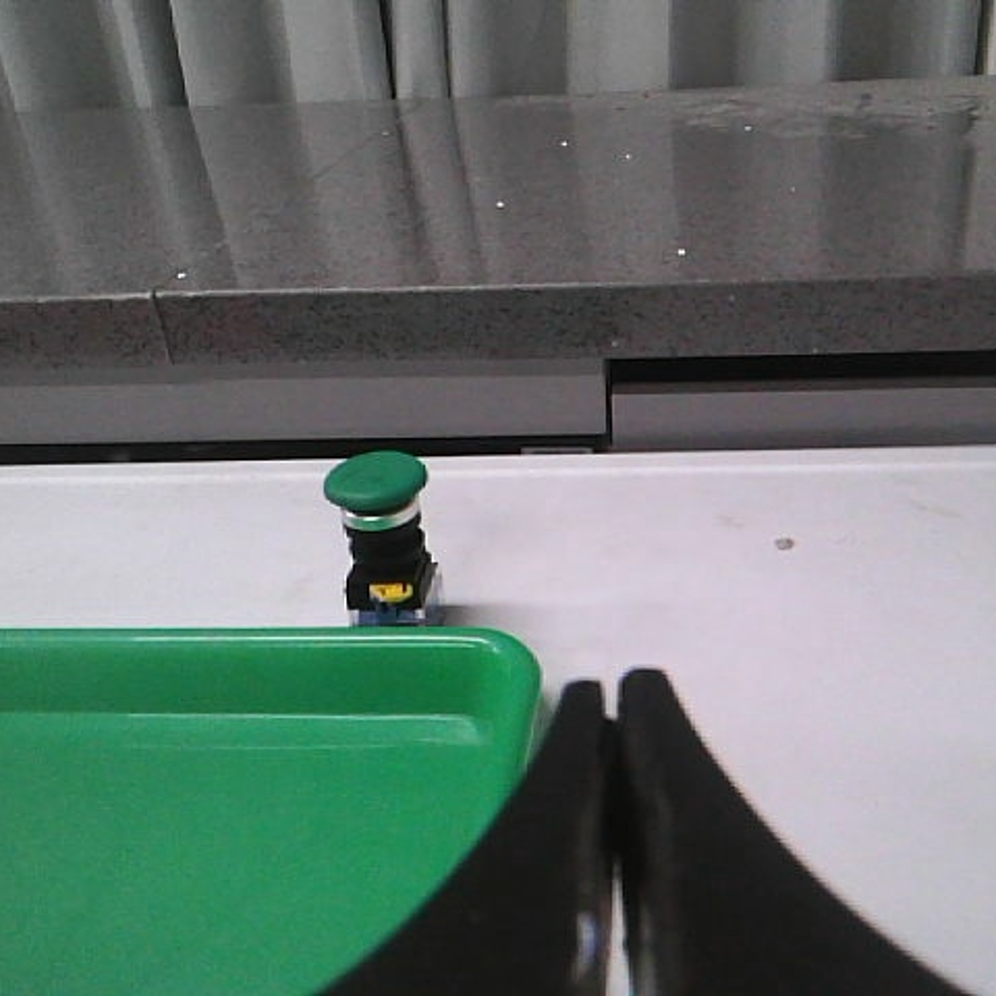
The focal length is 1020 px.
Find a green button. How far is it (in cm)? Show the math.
Pixel: (374, 482)
Edge pixels: (324, 482), (424, 482)
Span in the image = 424 - 324 = 100 px
Real span ≈ 3.6 cm
Distance = focal length · real span / span in the image = 1020 · 3.6 / 100 = 36.7 cm
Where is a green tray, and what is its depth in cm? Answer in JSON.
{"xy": [194, 810], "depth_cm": 34.0}
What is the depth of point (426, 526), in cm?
49.6
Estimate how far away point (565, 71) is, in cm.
101.7
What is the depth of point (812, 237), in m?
0.552
